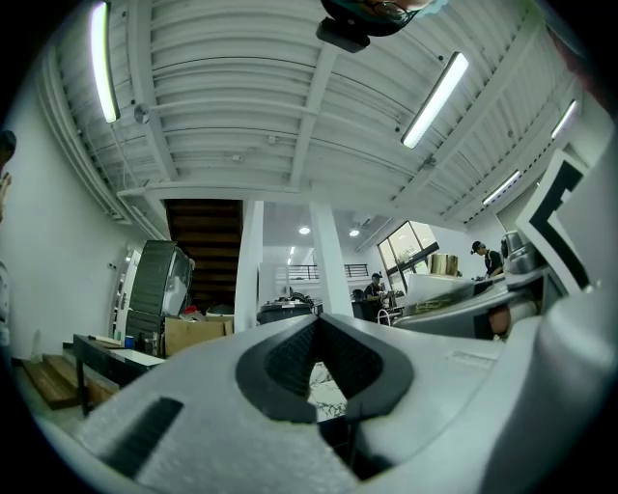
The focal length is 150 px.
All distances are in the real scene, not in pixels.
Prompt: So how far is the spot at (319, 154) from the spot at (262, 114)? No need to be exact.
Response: 0.8 metres.

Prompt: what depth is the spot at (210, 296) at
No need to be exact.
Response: 2.5 metres.

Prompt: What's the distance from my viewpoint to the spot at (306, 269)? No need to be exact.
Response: 6.6 metres.

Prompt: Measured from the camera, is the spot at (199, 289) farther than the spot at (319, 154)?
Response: Yes.

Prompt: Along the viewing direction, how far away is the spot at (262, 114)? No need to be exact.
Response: 1.1 metres.

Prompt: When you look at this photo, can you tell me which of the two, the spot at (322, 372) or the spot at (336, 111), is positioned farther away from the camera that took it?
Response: The spot at (336, 111).

